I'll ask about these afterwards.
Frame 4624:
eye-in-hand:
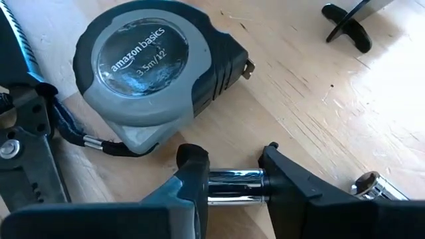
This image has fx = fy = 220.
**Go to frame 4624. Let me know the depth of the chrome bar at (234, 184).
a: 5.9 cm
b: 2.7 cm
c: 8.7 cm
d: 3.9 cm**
c

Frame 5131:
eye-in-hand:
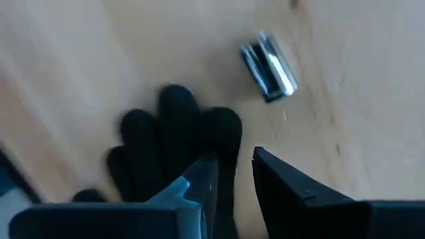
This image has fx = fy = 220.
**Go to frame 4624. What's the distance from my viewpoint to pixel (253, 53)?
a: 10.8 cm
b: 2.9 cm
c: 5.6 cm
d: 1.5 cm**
a

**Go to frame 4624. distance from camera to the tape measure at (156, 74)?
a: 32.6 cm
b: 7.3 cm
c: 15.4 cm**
b

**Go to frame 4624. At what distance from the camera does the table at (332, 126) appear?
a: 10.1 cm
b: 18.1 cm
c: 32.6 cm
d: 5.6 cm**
a

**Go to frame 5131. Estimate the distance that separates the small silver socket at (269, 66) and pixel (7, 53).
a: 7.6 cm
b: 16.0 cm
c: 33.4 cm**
b

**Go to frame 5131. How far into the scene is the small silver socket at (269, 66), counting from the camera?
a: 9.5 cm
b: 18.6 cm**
a

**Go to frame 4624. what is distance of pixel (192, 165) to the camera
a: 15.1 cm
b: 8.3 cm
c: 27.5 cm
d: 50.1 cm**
b

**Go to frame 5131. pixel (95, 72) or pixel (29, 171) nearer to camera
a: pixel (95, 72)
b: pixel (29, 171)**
a

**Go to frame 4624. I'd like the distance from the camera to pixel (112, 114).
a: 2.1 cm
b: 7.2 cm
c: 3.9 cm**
b

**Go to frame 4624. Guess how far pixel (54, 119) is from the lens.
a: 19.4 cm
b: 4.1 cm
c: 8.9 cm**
c

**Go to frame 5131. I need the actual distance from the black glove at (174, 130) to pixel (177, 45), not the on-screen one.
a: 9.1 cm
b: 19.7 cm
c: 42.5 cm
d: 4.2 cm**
d

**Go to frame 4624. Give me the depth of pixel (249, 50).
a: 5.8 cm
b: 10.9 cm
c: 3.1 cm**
b

